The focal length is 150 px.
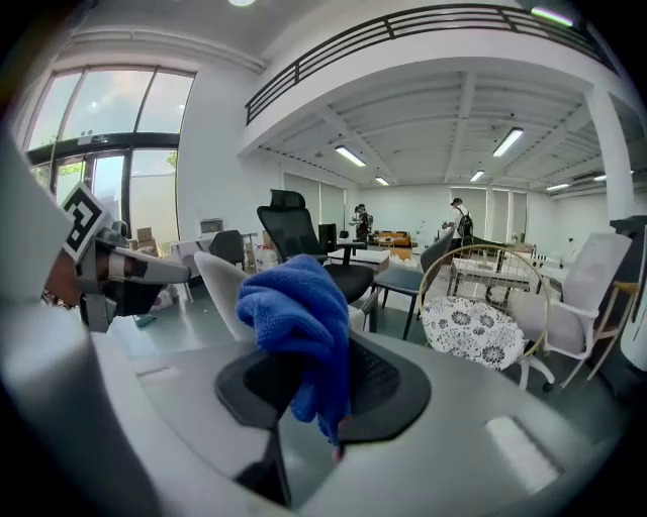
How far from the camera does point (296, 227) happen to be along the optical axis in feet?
3.854

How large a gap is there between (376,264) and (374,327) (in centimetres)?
96.6

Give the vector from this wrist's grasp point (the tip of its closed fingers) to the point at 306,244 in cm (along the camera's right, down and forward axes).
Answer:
(-14.9, -14.1, 108.7)

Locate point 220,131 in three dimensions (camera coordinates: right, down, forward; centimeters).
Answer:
(-206.9, -243.7, 212.7)

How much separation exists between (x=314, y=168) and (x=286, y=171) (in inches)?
43.65

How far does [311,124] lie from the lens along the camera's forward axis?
216.4 centimetres

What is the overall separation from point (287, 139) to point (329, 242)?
2.944 m

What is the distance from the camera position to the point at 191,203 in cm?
210.8

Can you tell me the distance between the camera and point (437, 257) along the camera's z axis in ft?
2.258

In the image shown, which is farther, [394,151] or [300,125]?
[394,151]

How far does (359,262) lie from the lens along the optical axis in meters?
1.452

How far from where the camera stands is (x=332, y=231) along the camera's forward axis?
459.9 cm

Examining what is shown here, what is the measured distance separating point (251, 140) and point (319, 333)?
3.216m

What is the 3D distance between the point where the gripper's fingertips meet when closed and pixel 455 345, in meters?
0.521

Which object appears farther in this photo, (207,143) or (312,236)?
(207,143)

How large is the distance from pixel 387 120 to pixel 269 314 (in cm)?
313.5

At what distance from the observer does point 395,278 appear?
3.399 feet

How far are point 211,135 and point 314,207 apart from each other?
11.136 ft

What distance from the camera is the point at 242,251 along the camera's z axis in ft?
5.908

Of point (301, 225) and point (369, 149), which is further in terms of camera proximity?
point (369, 149)

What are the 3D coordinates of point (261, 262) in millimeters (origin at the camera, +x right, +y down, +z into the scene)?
(-1270, 117, 2832)

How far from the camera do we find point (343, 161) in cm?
387.6

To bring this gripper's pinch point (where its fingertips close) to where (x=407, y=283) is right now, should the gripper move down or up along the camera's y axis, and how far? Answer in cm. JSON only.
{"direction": "down", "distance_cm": 12.8}

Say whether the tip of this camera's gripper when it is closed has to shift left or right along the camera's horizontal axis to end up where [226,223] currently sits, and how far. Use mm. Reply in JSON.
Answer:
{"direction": "left", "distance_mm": 1454}

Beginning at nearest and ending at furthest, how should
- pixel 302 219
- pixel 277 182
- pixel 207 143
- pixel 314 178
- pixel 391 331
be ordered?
pixel 391 331 → pixel 302 219 → pixel 207 143 → pixel 277 182 → pixel 314 178

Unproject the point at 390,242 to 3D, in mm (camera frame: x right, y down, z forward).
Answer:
(2001, -413, 4551)

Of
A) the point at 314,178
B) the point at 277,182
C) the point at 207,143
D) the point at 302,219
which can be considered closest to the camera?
the point at 302,219
